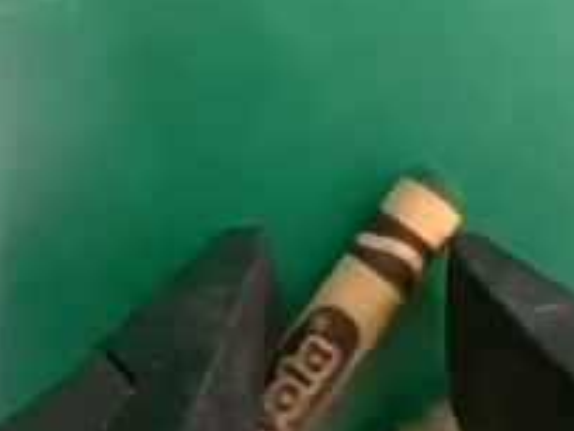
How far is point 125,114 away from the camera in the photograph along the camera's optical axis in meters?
0.10

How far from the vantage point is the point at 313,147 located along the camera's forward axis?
107 millimetres

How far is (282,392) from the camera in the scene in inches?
4.09

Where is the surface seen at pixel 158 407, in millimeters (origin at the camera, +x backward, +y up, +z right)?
(-67, -14, -9)

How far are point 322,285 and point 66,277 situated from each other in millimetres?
29

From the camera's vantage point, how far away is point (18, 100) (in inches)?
3.99

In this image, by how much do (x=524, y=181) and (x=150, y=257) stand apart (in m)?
0.05

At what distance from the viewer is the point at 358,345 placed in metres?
0.10

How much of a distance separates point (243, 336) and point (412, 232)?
2.7 centimetres

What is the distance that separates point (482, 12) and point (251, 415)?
0.176 feet

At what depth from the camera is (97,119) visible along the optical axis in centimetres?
10.3

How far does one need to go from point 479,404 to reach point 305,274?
0.084 ft

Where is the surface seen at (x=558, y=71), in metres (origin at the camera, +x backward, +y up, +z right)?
(-0.111, 0.018, 0.033)

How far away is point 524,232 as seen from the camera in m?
0.11

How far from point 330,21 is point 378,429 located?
1.91 inches

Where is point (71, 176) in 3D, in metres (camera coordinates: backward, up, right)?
(-0.103, 0.005, -0.024)

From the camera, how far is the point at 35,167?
0.336 feet

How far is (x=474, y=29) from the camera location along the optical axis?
10.8 cm
